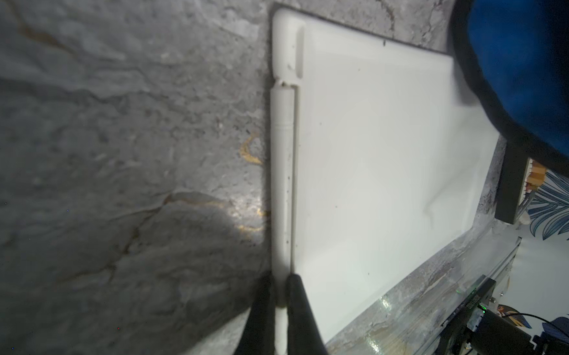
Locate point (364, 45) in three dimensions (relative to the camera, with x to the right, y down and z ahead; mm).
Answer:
(29, -45, 78)

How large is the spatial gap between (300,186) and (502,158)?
29.8cm

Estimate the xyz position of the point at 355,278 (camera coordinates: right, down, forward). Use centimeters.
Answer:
(3.9, 5.1, 12.2)

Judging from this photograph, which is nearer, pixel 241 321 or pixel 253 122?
pixel 253 122

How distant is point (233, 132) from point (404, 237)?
0.419 ft

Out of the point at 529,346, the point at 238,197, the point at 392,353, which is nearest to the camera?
the point at 238,197

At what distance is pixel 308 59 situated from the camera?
0.067 m

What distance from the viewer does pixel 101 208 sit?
5.4 centimetres

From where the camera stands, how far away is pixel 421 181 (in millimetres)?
129

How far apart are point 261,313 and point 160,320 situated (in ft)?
0.107

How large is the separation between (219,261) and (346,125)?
6.6 cm

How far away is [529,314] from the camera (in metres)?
0.553

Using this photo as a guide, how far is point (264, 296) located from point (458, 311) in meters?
0.378

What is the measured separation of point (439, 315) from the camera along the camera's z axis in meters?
0.274

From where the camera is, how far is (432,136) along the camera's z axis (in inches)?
4.76

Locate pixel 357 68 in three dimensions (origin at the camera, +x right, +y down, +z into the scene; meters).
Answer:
(0.027, -0.038, 0.079)

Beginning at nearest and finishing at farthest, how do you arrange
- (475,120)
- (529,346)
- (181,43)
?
(181,43) < (475,120) < (529,346)

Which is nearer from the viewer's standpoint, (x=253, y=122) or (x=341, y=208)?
(x=253, y=122)

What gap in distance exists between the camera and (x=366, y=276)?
12.9 centimetres

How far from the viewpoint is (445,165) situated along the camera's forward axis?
5.57 inches

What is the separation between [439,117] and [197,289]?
14.0 cm

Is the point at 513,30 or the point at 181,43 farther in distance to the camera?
the point at 513,30

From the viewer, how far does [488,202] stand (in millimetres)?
274
